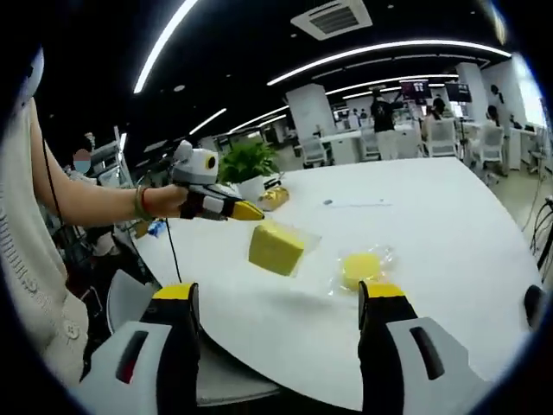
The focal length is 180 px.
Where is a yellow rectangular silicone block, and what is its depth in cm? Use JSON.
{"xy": [276, 248], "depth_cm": 27.5}
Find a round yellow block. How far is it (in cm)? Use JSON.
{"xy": [361, 266], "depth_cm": 29.8}
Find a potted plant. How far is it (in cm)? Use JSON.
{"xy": [246, 160], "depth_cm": 89.4}
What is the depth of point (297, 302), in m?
0.317
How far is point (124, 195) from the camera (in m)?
0.271
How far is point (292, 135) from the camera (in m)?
5.289
